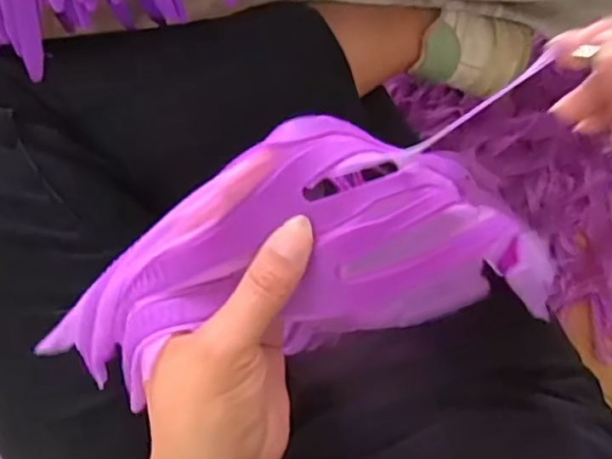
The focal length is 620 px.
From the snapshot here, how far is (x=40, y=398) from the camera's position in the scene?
1.373ft

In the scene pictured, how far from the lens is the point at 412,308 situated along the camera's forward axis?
0.910 feet

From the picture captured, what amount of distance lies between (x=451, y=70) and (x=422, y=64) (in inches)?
1.06

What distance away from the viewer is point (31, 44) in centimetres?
39.3

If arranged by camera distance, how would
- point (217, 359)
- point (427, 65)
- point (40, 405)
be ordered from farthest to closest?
point (427, 65) > point (40, 405) > point (217, 359)

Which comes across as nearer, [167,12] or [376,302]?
[376,302]

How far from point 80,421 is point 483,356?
0.900ft

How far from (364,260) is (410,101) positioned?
61.7cm

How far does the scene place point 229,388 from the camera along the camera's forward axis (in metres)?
0.244

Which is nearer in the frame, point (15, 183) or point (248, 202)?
point (248, 202)

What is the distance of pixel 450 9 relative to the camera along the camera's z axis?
0.529 meters

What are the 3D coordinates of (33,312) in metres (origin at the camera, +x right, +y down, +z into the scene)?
(-0.178, 0.054, 0.415)

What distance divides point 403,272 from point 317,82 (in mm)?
326

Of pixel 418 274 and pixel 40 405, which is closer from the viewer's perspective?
pixel 418 274

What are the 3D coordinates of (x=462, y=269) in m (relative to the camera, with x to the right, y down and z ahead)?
(0.072, 0.018, 0.278)

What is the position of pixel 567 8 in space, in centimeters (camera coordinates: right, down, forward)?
(23.8, -20.1, 54.7)

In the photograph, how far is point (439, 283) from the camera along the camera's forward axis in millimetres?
276

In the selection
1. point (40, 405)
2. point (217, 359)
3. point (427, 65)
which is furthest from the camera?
point (427, 65)

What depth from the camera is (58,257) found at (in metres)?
0.421

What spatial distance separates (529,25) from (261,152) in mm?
389

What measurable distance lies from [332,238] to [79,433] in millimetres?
273

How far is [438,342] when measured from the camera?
1.184 feet

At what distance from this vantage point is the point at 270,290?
25.2cm
